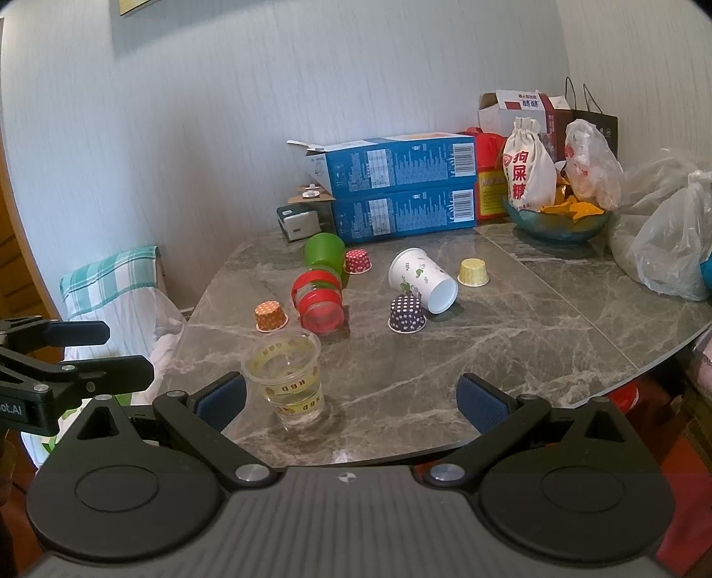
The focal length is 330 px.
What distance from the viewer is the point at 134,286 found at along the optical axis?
82.7cm

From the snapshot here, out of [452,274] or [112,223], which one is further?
[112,223]

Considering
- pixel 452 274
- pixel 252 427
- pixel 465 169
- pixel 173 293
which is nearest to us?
pixel 252 427

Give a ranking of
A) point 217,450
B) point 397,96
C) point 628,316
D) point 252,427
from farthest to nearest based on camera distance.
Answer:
1. point 397,96
2. point 628,316
3. point 252,427
4. point 217,450

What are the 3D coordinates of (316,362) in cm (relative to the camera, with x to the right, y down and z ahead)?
(-3.5, 5.6, 28.3)

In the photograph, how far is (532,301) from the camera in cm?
41.9

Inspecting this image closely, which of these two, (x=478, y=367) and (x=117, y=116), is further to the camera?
(x=117, y=116)

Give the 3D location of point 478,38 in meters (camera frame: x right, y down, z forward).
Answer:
(0.351, -0.750, 0.694)

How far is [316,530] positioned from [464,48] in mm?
1050

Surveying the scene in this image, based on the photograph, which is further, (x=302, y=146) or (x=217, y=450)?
(x=302, y=146)

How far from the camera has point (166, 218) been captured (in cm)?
86.4

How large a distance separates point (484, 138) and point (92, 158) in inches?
44.27

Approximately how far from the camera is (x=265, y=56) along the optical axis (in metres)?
0.69

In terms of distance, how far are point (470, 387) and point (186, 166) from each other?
0.96m

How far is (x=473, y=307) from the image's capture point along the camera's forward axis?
17.00 inches

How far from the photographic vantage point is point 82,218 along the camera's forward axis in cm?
80.9

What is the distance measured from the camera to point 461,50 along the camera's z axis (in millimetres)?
714

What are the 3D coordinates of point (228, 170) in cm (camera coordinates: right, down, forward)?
(-35.9, -35.5, 82.5)

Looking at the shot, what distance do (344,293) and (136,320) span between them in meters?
0.72

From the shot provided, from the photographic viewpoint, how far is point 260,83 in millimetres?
722

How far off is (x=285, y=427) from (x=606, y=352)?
365 millimetres

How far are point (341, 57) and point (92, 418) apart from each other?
36.67 inches

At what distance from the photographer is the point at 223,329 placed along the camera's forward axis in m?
0.49
